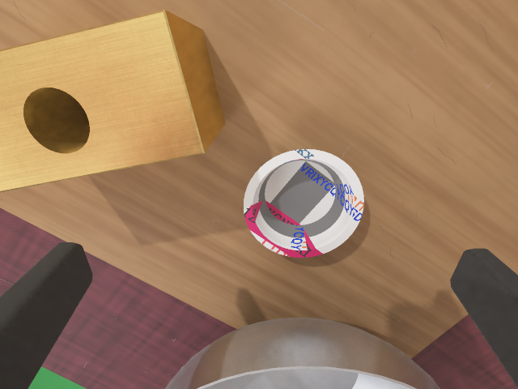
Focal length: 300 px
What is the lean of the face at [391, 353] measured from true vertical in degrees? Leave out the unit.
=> 13
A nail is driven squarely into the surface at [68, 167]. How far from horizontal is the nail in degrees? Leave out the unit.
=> 90
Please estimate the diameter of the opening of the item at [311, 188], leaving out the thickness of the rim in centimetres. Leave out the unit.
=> 4.6
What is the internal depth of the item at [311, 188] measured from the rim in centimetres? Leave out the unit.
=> 1.5
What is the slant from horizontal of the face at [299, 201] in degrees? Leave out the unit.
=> 0
